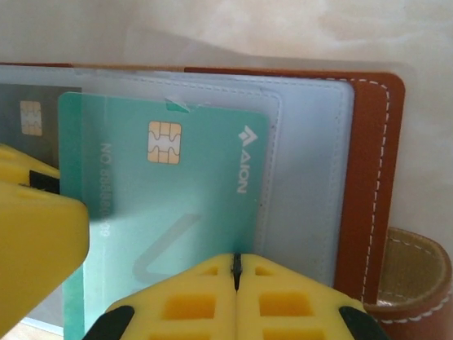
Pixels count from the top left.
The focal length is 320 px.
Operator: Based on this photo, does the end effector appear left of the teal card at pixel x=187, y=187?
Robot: no
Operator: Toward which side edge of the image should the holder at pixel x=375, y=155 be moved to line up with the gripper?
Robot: left
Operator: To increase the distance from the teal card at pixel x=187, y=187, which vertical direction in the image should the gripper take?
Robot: down
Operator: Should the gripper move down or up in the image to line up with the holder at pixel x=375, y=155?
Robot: up
